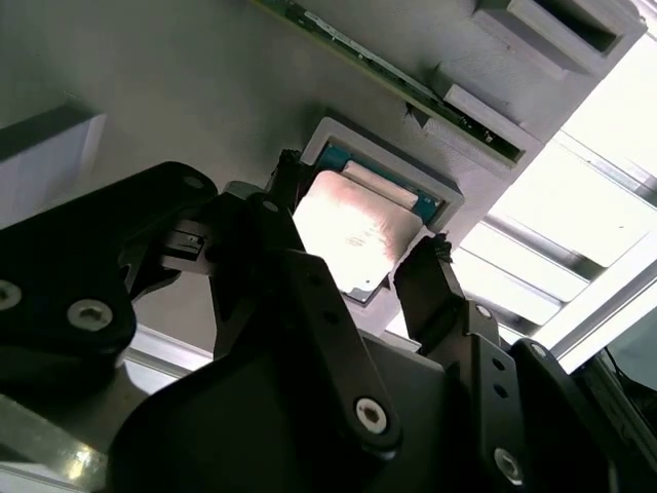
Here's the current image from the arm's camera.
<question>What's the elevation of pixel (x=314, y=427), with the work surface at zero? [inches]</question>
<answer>4.3 inches</answer>
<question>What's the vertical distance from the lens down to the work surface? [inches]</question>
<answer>5.8 inches</answer>
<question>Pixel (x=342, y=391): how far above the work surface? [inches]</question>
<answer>4.1 inches</answer>
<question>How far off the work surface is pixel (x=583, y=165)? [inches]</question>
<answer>0.0 inches</answer>
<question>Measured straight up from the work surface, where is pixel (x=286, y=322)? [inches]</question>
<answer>3.4 inches</answer>
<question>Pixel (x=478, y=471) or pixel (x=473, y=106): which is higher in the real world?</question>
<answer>Pixel (x=478, y=471)</answer>
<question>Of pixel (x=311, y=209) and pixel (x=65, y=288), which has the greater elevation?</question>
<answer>Pixel (x=65, y=288)</answer>
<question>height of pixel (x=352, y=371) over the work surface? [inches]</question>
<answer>3.9 inches</answer>
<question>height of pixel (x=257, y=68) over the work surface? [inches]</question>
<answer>0.0 inches</answer>
